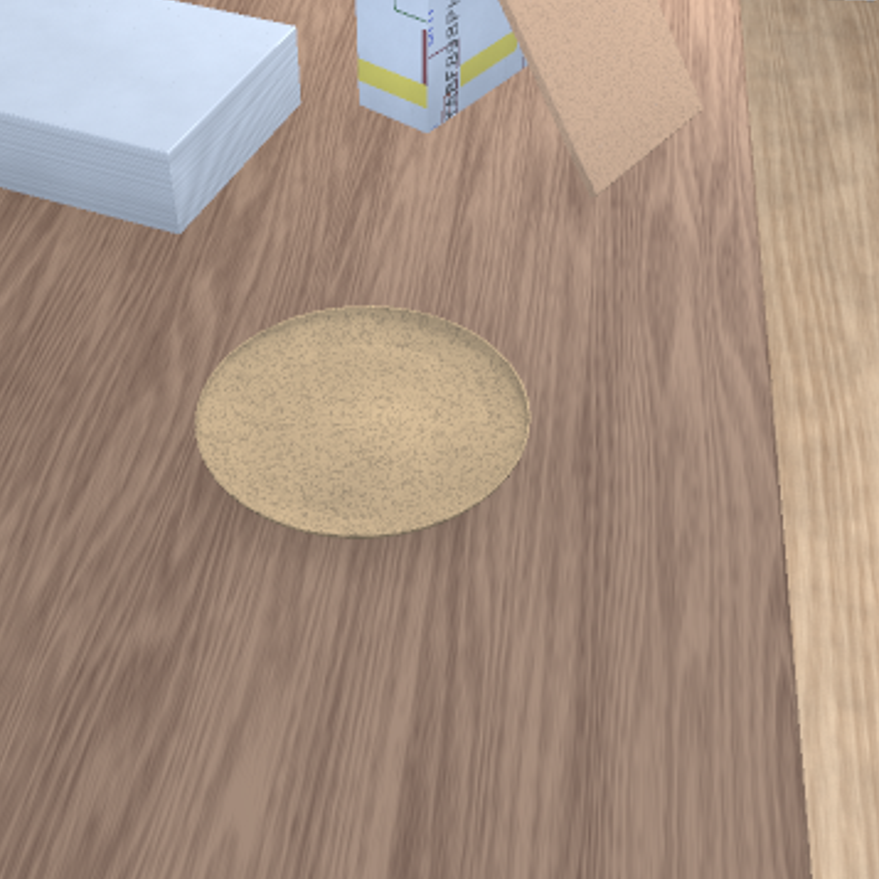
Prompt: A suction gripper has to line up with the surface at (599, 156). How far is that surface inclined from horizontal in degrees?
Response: 55

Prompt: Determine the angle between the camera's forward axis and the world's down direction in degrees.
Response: 46

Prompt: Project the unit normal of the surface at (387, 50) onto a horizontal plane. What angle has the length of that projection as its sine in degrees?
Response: 90

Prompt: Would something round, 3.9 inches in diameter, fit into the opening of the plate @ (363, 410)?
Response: yes

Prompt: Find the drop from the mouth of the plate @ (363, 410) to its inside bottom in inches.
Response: 0.3

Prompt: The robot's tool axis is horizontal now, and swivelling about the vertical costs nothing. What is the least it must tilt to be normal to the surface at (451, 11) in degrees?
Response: 0

